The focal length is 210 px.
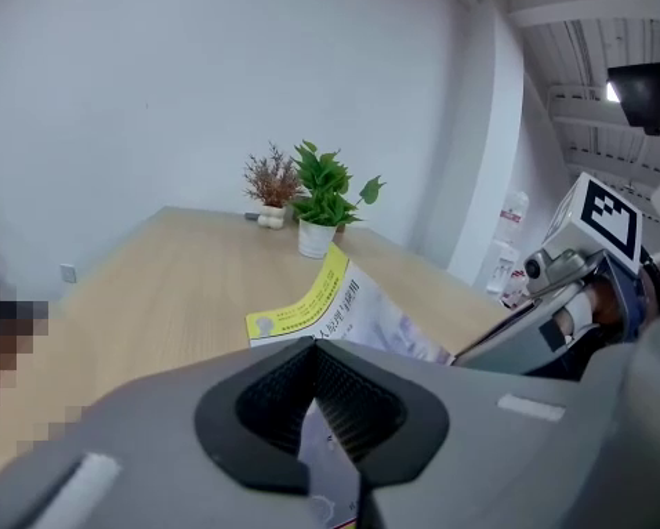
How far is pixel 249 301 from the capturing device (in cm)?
32.9

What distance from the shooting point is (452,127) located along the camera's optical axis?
1132mm

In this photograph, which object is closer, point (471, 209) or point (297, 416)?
point (297, 416)

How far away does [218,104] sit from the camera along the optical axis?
1.955ft

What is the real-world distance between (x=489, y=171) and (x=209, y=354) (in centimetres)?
162.9

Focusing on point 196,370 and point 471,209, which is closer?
point 196,370

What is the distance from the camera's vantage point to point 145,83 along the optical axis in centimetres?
42.5

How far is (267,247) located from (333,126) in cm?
67.9

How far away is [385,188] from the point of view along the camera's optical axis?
1.11 metres

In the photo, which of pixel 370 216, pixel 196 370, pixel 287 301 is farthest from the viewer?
pixel 370 216

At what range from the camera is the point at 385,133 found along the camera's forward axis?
3.137 ft

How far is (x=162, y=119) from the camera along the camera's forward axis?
528 mm

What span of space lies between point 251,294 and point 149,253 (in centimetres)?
26.2

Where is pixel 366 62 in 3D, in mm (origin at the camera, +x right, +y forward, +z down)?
(206, 735, -967)

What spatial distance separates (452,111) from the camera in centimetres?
107.6

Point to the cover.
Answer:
(332, 303)

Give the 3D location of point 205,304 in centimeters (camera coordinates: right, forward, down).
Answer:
(-19.0, 28.9, 6.6)

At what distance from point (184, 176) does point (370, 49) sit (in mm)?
1076
